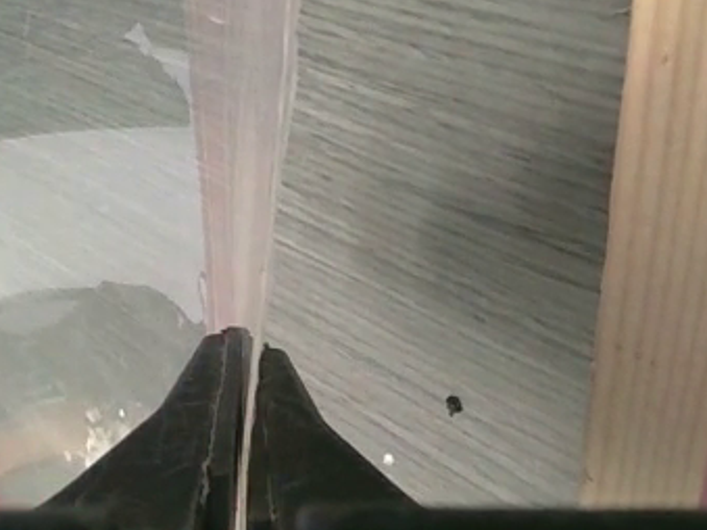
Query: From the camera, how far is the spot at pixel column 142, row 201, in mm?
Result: 201 mm
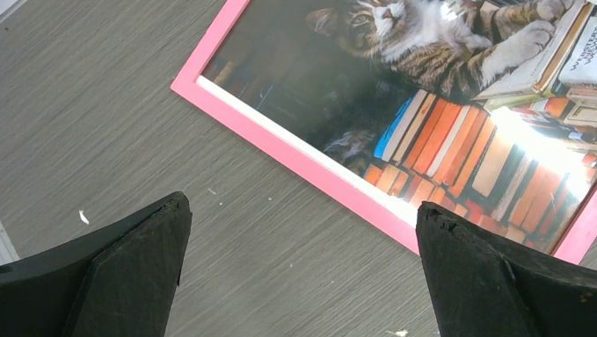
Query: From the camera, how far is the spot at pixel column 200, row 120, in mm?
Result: 438 mm
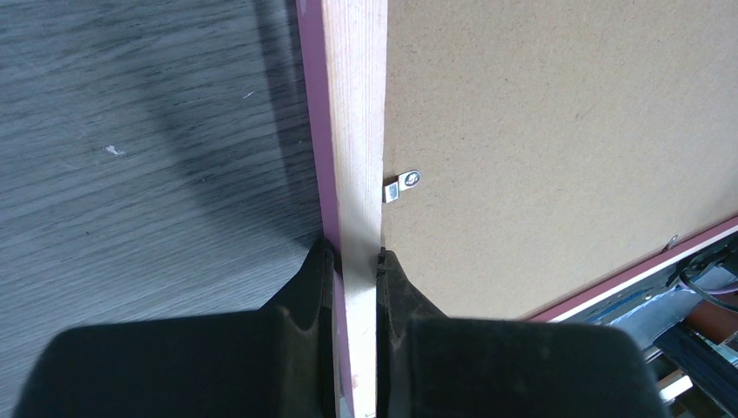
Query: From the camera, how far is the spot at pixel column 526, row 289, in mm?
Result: 249 mm
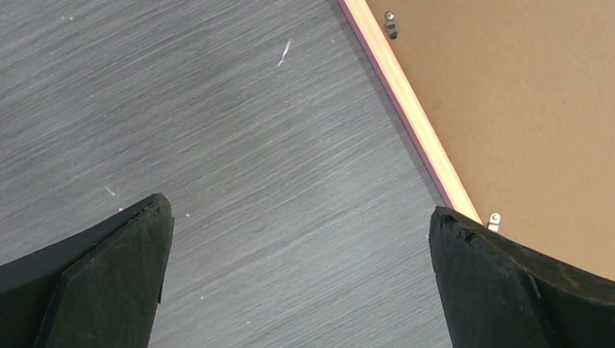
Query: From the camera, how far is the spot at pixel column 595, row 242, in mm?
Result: 406 mm
